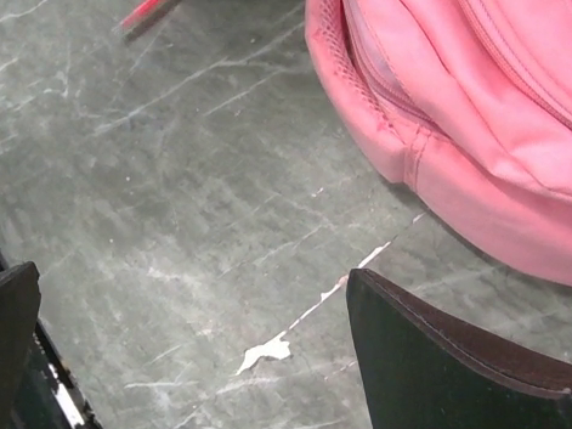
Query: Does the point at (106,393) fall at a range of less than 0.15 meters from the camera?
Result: no
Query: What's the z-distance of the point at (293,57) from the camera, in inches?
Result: 13.3 inches, roughly.
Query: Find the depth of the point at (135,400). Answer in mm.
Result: 331 millimeters.
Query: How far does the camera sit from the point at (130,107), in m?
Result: 0.366 meters from the camera.
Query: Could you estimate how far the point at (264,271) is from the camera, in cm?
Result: It's roughly 32.0 centimeters from the lens.
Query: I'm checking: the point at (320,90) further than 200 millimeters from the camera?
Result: yes
